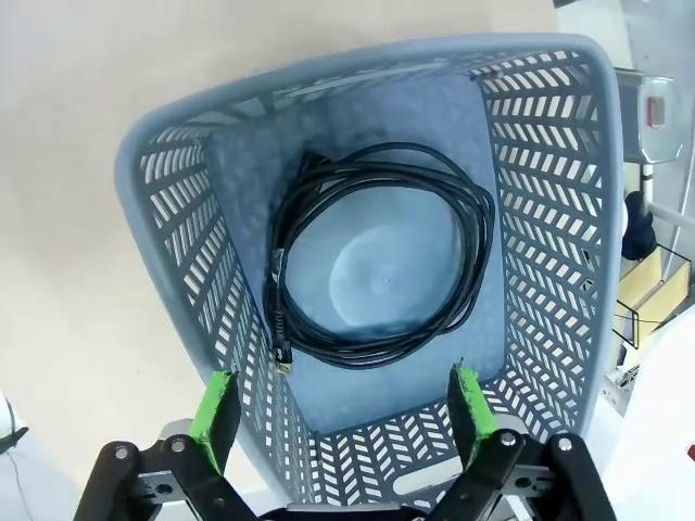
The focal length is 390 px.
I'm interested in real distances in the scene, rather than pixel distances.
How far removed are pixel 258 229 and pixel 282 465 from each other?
0.157m

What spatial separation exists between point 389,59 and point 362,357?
0.234 metres

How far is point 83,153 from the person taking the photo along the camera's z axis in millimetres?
221

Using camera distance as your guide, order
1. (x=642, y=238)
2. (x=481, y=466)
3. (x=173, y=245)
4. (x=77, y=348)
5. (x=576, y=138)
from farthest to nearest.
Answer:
(x=642, y=238)
(x=77, y=348)
(x=576, y=138)
(x=173, y=245)
(x=481, y=466)

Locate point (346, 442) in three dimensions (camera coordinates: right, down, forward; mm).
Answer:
(-1, 156, 333)

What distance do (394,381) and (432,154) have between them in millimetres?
195

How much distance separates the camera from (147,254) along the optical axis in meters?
0.135

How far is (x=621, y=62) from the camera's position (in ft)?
3.467

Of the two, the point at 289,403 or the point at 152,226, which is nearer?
the point at 152,226

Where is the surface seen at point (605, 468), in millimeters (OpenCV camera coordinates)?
(472, 365, 543)

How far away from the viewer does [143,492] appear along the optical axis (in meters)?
0.081

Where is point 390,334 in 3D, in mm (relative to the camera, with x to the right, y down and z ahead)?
(35, 53, 317)

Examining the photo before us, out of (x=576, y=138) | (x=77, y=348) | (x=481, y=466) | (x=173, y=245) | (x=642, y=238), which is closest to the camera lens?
(x=481, y=466)

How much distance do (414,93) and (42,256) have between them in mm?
303

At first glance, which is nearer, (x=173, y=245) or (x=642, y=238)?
(x=173, y=245)

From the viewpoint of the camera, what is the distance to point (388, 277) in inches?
11.64

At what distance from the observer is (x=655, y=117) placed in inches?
31.28

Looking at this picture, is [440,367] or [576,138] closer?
[576,138]

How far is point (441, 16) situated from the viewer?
0.231 meters

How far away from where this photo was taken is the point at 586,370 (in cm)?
22.8

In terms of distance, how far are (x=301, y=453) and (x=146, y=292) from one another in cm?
17.1

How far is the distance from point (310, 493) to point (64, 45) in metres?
0.376

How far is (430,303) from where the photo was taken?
0.311 meters
